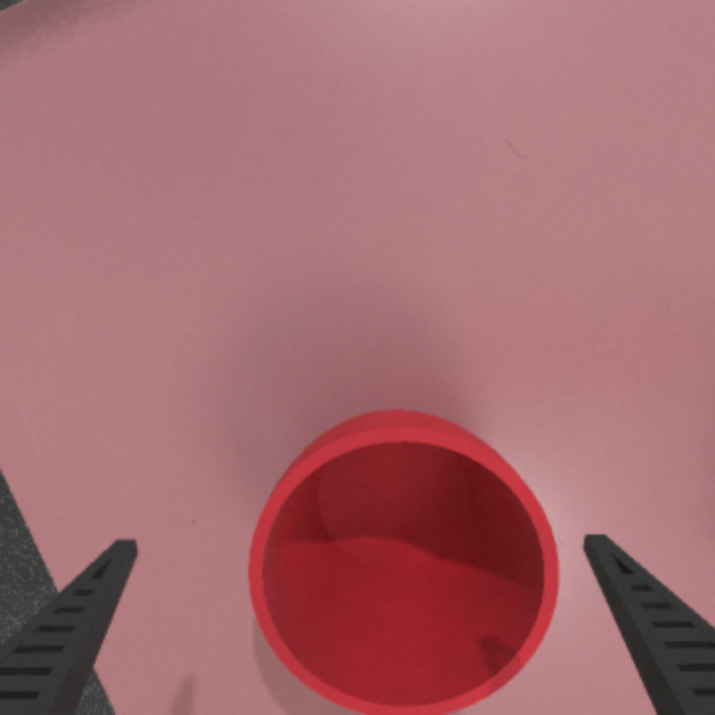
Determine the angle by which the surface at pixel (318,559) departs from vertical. 16 deg
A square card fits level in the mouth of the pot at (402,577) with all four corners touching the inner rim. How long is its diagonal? 3.7 inches
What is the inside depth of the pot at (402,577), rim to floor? 2.9 inches
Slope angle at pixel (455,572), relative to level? 73 deg
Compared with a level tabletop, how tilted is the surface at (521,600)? 87 deg
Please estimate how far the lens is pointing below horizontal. 82 deg
